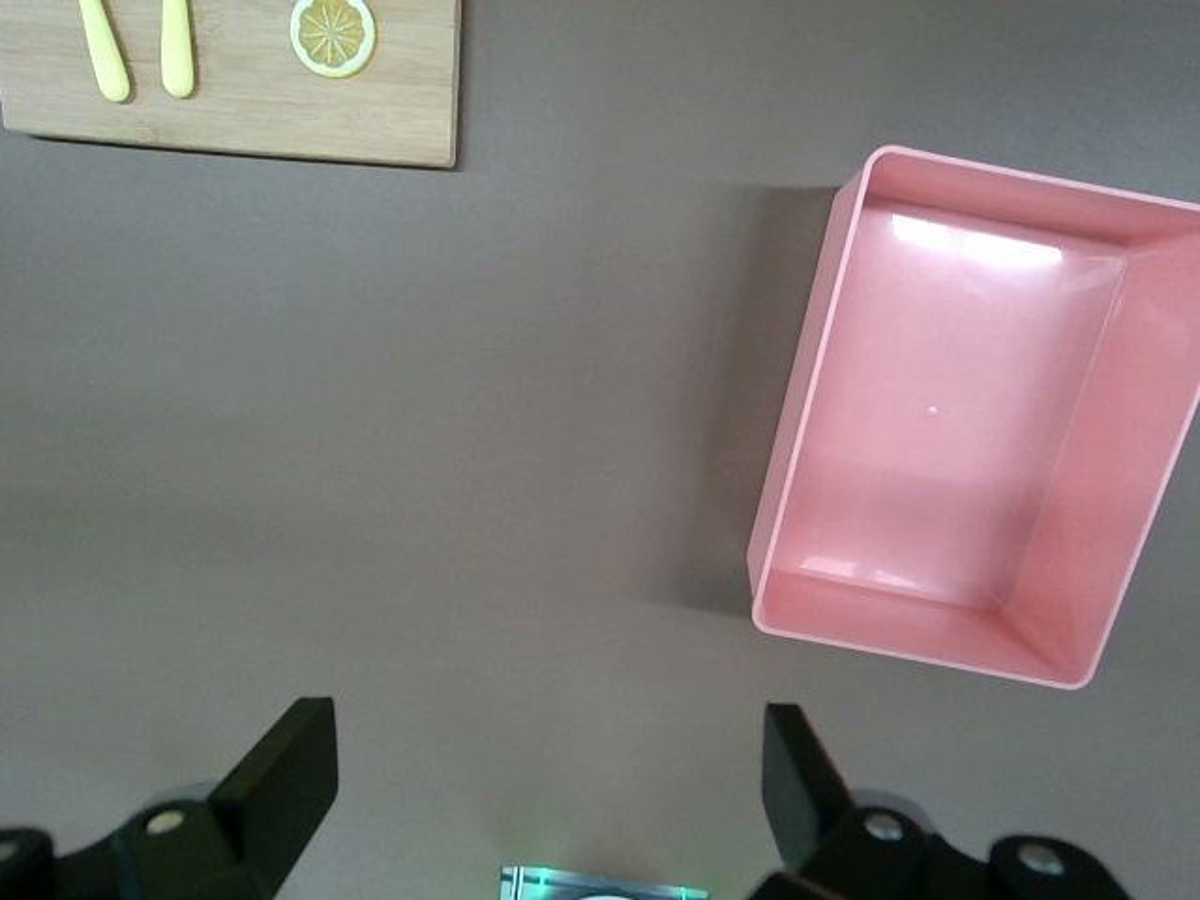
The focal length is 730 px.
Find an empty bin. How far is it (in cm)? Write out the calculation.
Location: (797, 432)
Opposite edges: (936, 662), (1031, 172)
Span in pixels = sqrt((1031 - 936)**2 + (662 - 172)**2) = 499 px
Real span ~ 32.5 cm
Depth = focal length * real span / span in pixels = 730 * 32.5 / 499 = 47.5 cm
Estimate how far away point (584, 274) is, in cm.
54.9
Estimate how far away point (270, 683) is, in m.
0.640
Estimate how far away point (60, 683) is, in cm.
65.0
